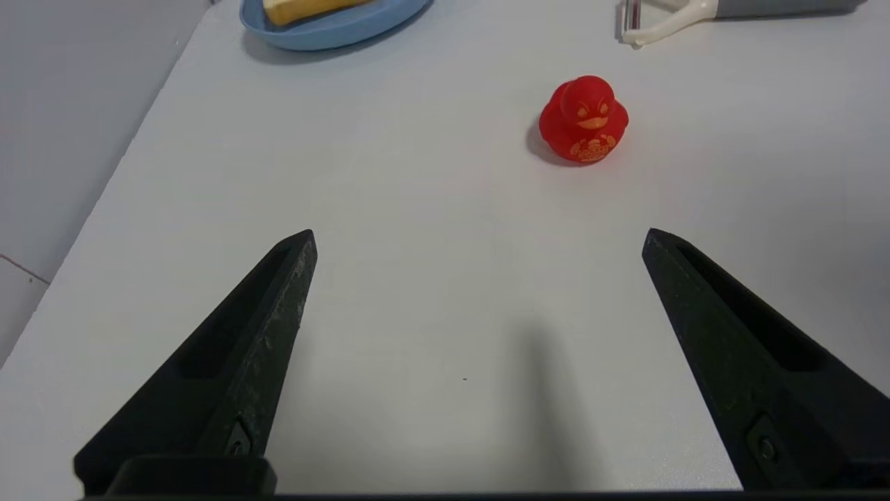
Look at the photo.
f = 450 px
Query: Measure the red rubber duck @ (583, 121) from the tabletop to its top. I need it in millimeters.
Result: 39 millimetres
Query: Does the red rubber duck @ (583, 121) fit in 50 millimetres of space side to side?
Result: yes
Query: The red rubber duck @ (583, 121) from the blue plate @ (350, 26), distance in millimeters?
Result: 231 millimetres
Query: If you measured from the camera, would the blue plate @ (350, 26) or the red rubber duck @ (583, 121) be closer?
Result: the red rubber duck
